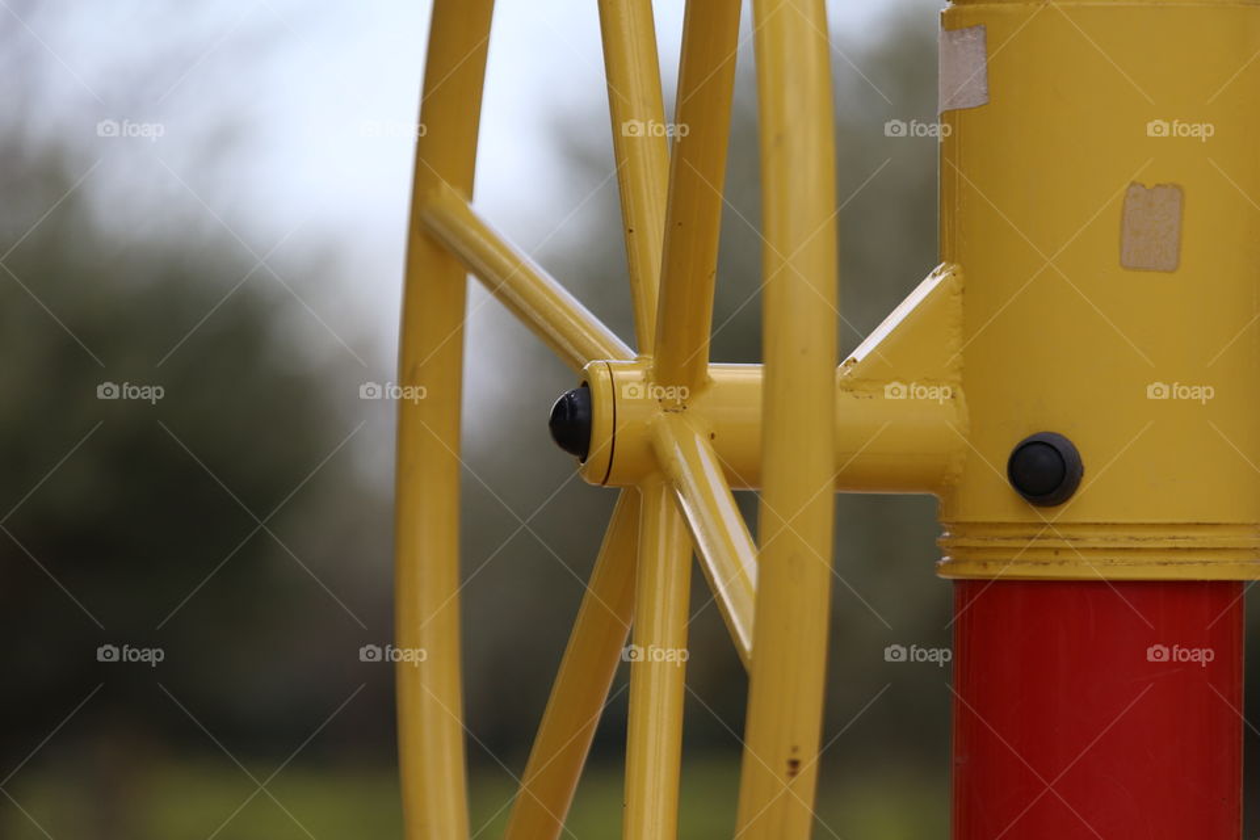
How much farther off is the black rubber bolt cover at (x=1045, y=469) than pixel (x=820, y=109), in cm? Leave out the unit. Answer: 29
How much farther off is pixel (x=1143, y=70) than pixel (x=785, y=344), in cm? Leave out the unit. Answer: 30
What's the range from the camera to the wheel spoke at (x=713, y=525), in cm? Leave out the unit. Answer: 132
